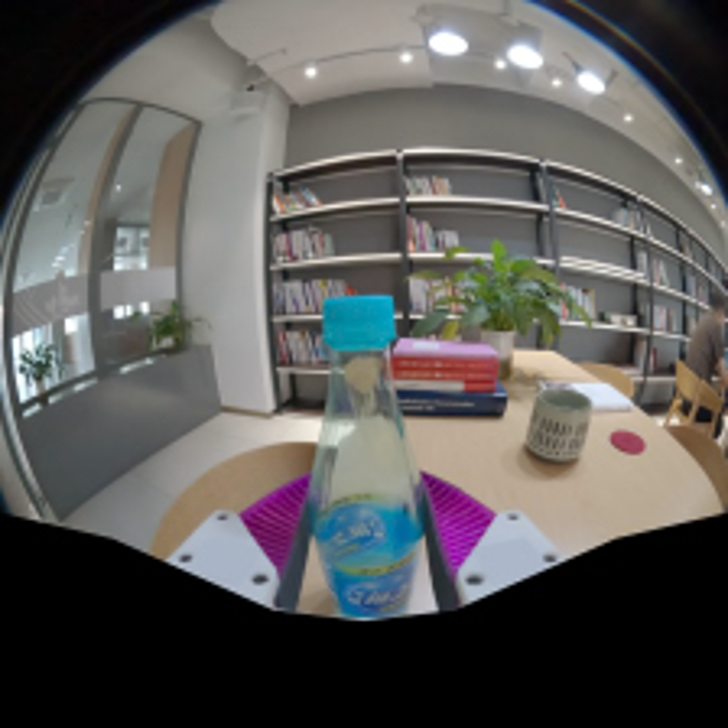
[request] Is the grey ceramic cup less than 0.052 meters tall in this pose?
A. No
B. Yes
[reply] A. No
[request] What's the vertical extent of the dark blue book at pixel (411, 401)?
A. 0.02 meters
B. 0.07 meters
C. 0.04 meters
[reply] C. 0.04 meters
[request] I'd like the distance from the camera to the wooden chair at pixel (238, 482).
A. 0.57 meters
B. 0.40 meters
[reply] B. 0.40 meters
